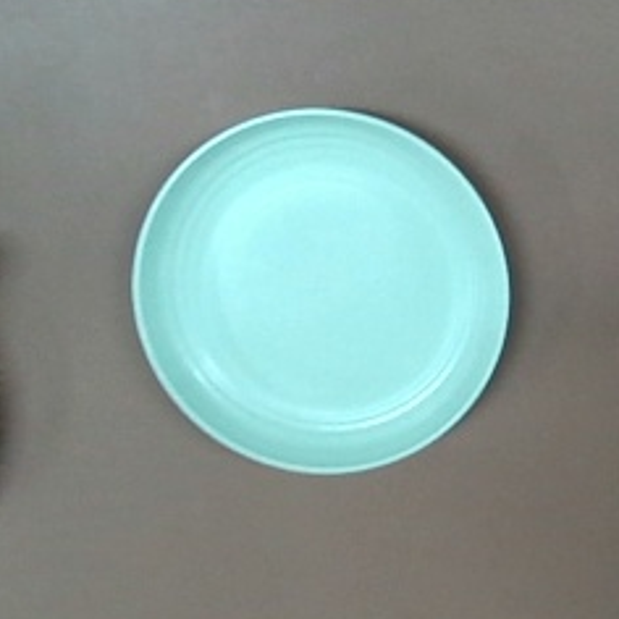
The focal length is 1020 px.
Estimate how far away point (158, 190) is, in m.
0.543
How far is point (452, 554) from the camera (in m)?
0.610
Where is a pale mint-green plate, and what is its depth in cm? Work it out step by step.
Position in the image: (321, 274)
Endpoints: (135, 291), (507, 291)
Apparent size = 507 − 135 = 372 px
True size ≈ 19.7 cm
Distance = focal length × true size ÷ apparent size = 1020 × 19.7 ÷ 372 = 54.0 cm
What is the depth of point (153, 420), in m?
0.582
